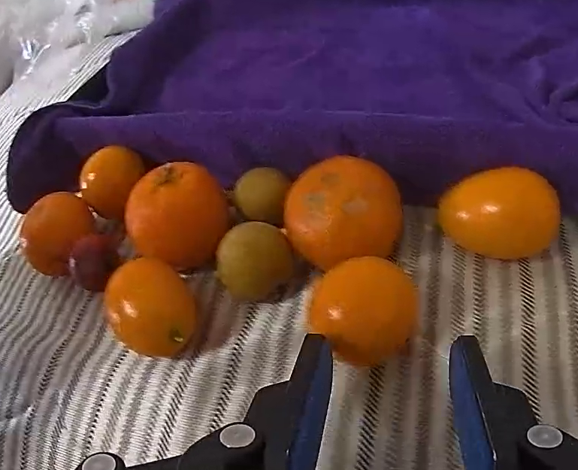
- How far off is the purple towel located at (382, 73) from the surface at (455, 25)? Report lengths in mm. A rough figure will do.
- about 70 millimeters
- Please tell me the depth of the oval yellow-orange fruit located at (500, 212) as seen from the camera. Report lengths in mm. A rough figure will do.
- about 135 millimeters
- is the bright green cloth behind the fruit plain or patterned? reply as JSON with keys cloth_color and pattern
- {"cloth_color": "purple, not green", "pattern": "plain"}
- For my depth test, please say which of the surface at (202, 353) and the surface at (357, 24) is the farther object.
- the surface at (357, 24)
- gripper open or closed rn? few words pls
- Open, jaws apart
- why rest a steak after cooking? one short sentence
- Resting lets the juices settle back into the meat so fewer run out when it's cut.
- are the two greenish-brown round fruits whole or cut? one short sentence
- Both of them are whole.
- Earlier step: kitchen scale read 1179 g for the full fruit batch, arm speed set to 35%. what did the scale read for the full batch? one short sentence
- The scale read 1179 g for the full batch.
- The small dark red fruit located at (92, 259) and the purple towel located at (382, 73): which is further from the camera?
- the purple towel
